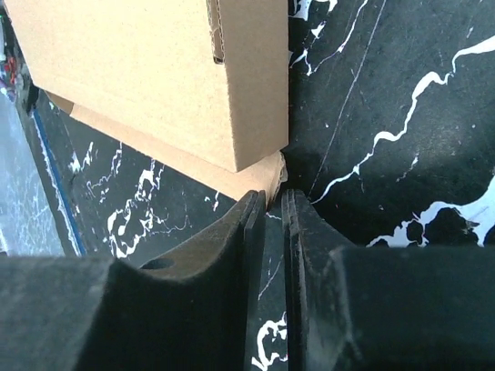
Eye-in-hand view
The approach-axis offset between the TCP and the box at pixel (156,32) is 4 centimetres.
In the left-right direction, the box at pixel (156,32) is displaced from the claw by 4 centimetres to the left.
